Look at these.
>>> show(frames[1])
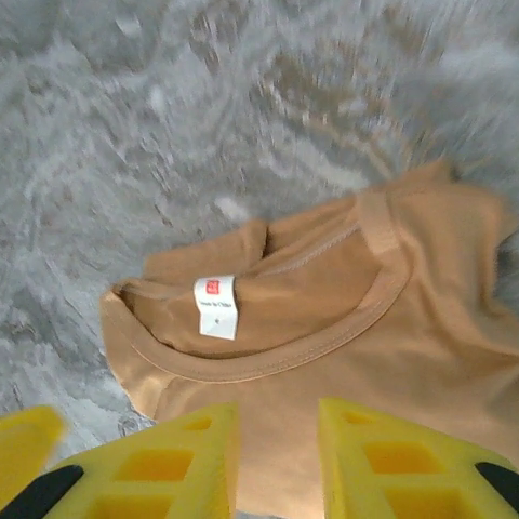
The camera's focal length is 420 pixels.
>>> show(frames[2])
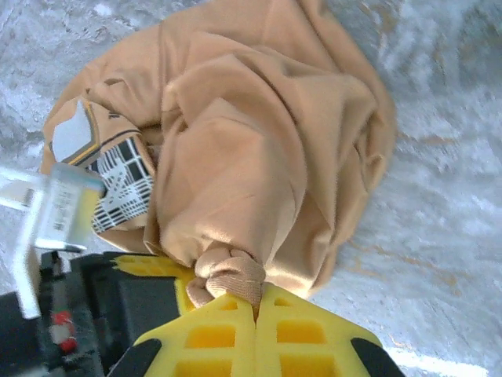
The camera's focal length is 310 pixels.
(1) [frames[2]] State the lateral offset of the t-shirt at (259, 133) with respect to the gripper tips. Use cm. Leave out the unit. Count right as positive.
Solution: +0.3
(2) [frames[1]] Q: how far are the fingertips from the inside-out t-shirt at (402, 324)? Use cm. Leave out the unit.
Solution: 10.0
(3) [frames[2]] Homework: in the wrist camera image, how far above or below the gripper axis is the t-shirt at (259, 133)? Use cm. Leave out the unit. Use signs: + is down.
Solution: -3.2
